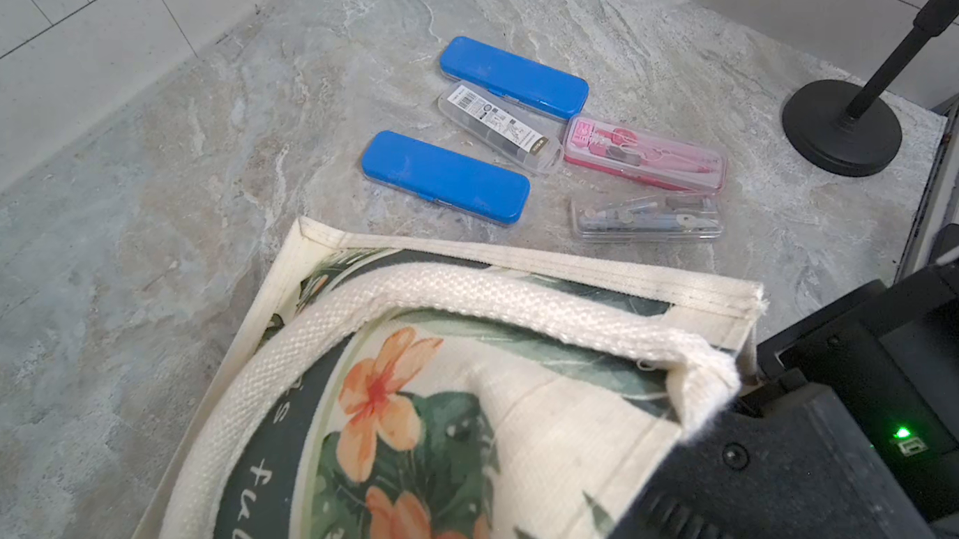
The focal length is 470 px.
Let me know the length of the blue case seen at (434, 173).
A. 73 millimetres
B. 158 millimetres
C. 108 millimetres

B

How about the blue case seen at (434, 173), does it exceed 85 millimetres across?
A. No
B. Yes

A

